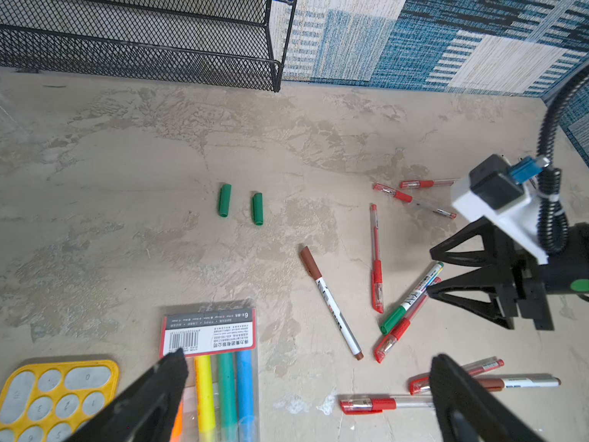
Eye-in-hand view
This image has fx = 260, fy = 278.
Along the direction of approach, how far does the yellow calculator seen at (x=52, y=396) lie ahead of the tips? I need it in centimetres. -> Approx. 7.2 centimeters.
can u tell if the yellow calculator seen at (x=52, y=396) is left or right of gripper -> Left.
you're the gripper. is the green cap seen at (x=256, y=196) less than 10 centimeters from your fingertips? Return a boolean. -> False
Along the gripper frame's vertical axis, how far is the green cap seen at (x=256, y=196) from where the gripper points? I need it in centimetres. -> Down by 3.9 centimeters.
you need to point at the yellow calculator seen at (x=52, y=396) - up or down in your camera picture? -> Down.
